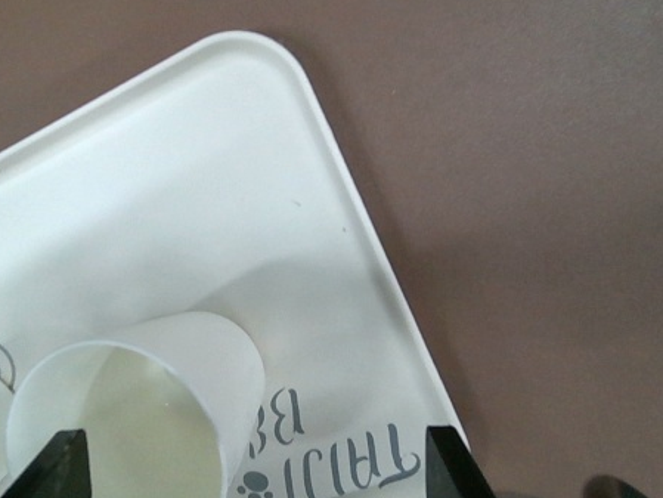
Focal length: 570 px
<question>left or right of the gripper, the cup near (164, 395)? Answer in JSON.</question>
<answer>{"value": "left"}</answer>
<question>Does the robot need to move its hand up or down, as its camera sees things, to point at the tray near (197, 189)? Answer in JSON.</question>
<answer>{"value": "up"}</answer>
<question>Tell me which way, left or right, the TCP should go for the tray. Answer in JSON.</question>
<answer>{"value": "left"}</answer>
